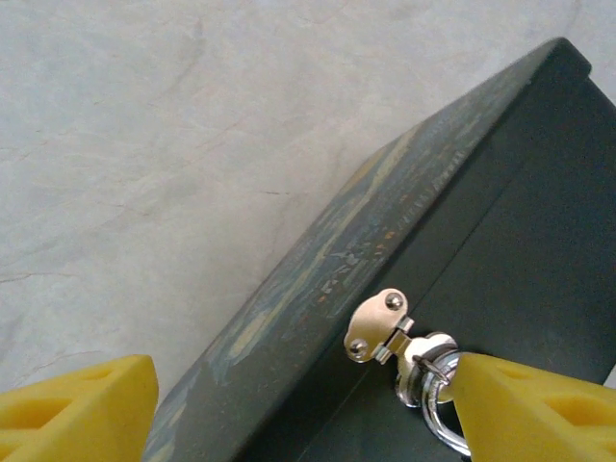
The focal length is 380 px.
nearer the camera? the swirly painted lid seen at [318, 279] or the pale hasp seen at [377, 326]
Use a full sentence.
Checking the swirly painted lid seen at [318, 279] against the pale hasp seen at [377, 326], the one with less depth is the pale hasp.
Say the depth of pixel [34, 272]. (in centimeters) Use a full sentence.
From where the picture was taken, pixel [34, 272] is about 25.1 centimeters away.
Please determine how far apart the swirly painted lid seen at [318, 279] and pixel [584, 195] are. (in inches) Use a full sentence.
The estimated distance from pixel [584, 195] to the swirly painted lid seen at [318, 279] is 3.9 inches.
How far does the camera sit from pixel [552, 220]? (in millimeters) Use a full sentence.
Pixel [552, 220] sits 126 millimeters from the camera.
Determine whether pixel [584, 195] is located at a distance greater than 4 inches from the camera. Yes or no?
Yes.
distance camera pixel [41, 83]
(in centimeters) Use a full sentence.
The distance between the lens and pixel [41, 83] is 26.0 centimeters.
